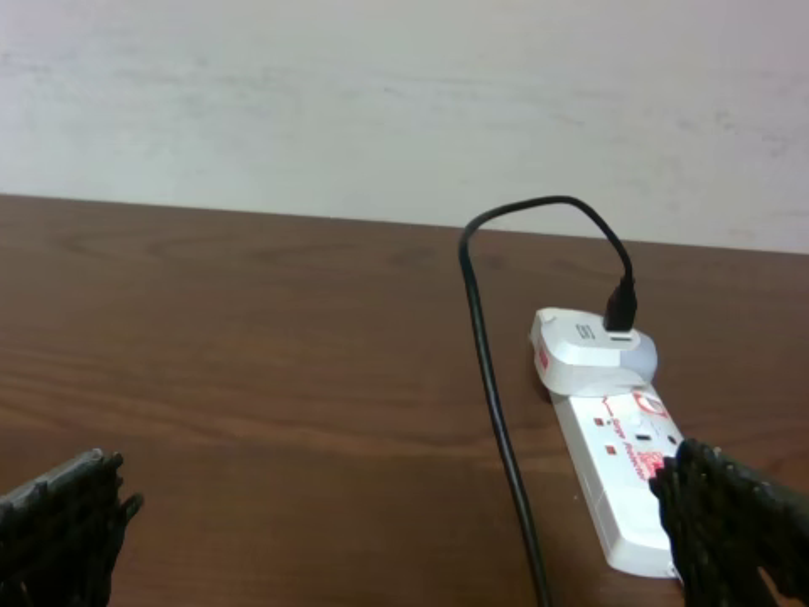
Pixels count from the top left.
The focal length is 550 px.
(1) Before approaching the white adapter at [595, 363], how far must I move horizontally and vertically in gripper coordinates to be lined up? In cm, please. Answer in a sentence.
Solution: Move the gripper 12.9 cm to the right and 10.0 cm down.
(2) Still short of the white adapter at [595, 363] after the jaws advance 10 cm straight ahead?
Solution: yes
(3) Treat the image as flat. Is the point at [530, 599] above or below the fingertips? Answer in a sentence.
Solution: The point at [530, 599] appears below the fingertips in the image.
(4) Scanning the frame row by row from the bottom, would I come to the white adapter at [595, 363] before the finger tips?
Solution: No.
